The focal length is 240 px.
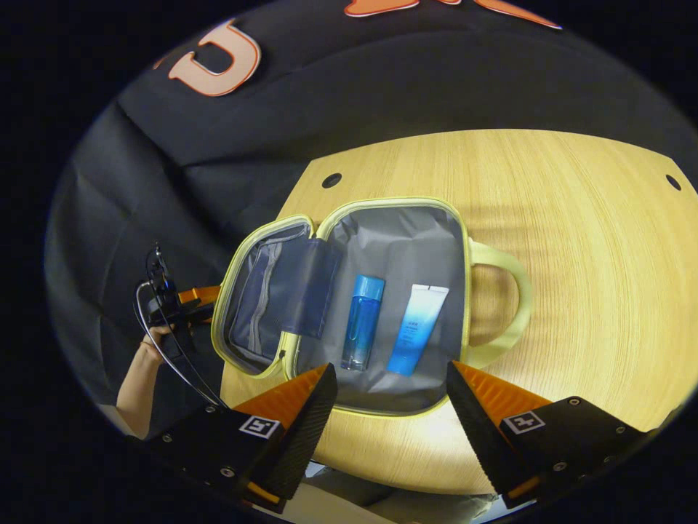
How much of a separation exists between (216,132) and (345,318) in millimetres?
608

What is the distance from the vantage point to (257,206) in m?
0.789

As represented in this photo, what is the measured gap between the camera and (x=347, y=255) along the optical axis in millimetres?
364

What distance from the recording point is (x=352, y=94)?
36.2 centimetres

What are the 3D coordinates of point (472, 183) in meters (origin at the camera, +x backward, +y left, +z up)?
(-0.341, -0.208, 0.159)

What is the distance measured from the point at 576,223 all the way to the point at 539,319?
0.593 ft

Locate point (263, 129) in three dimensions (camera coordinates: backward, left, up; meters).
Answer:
(-0.473, 0.231, 0.376)

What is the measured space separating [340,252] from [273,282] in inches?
5.49

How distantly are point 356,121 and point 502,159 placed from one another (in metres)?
0.331

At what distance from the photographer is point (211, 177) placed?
24.13 inches

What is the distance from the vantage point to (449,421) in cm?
19.2

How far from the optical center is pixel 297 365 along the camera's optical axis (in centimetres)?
26.3

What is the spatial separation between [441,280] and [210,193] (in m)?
0.795

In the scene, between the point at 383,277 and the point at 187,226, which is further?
the point at 187,226

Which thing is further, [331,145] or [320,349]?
[331,145]

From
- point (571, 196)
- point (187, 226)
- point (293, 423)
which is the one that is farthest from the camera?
point (187, 226)

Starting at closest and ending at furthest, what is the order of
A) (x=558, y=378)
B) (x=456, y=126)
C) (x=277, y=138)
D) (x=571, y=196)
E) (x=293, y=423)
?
1. (x=293, y=423)
2. (x=558, y=378)
3. (x=571, y=196)
4. (x=456, y=126)
5. (x=277, y=138)

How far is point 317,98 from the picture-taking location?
1.245 feet

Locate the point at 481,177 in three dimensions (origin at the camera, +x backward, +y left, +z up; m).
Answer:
(-0.336, -0.227, 0.174)

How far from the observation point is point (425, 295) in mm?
264

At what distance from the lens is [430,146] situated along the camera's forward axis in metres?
0.438

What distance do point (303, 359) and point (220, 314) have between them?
210 millimetres

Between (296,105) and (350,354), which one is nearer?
(350,354)
